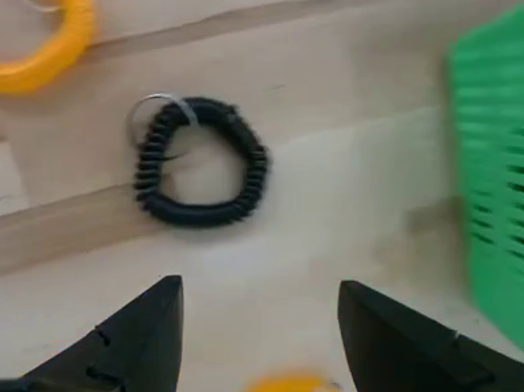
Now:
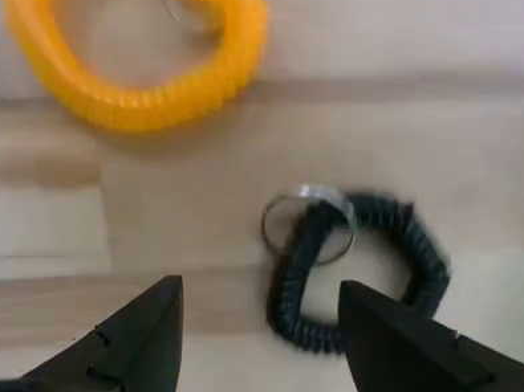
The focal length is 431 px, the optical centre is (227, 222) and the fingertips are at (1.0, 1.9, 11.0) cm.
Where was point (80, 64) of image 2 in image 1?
out of view
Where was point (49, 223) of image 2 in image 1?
out of view
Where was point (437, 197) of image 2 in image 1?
[252, 98]
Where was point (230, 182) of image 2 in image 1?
[99, 117]
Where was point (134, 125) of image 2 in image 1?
[17, 87]
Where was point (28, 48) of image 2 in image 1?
out of view
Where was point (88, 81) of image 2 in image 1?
out of view
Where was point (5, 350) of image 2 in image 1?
out of view
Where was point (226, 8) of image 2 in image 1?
out of view
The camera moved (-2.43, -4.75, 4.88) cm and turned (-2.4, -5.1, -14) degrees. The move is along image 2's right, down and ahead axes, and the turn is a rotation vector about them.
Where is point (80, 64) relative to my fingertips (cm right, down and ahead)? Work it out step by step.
In image 1: out of view, so can't triangulate
Depth by eye ≈ 10.9 cm
Right of the camera = (x - centre x) * depth / focal length = (80 - 227) * 10.9 / 431 = -3.7 cm
Down from the camera = (y - centre y) * depth / focal length = (64 - 222) * 10.9 / 431 = -4.0 cm
Offset = (right, down, depth) - fingertips = (-3.7, -4.0, 10.9) - (1.0, 1.9, 11.0) = (-4.7, -5.9, -0.1) cm
Between the fingers? no
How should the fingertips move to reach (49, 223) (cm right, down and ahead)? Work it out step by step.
In image 1: out of view, so can't triangulate
Depth by eye ≈ 12.8 cm
Right of the camera = (x - centre x) * depth / focal length = (49 - 227) * 12.8 / 431 = -5.3 cm
Down from the camera = (y - centre y) * depth / focal length = (223 - 222) * 12.8 / 431 = 0.0 cm
Offset = (right, down, depth) - fingertips = (-5.3, 0.0, 12.8) - (1.0, 1.9, 11.0) = (-6.3, -1.9, 1.8) cm
Between the fingers? no
